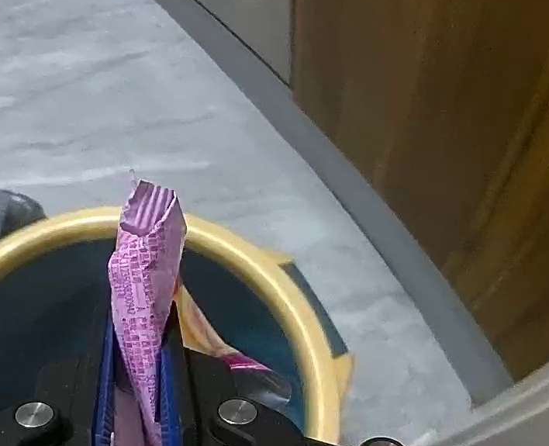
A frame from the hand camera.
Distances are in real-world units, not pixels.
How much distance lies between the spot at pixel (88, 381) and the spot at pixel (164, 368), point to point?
Around 0.015m.

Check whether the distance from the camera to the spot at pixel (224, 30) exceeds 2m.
no

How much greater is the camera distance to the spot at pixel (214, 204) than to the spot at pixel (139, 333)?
The gap is 0.539m.

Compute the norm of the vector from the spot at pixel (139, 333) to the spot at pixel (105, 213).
~0.214m

